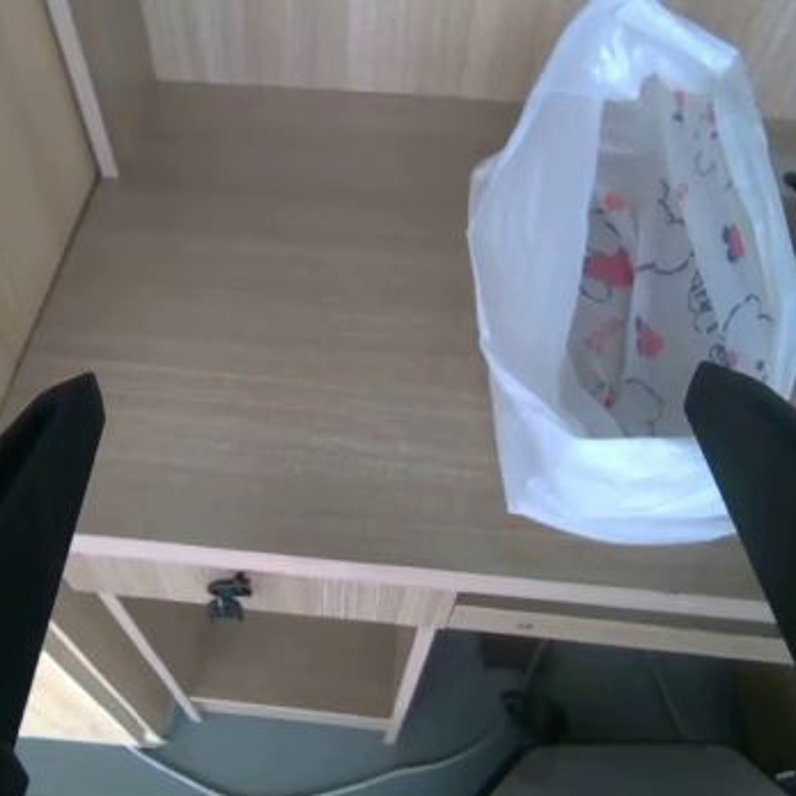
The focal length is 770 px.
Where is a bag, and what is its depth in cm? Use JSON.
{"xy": [629, 237], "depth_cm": 56.6}
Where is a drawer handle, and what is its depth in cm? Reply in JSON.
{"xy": [225, 588], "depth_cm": 48.4}
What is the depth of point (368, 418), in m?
0.496
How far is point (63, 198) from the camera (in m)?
0.568
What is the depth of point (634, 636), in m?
0.541
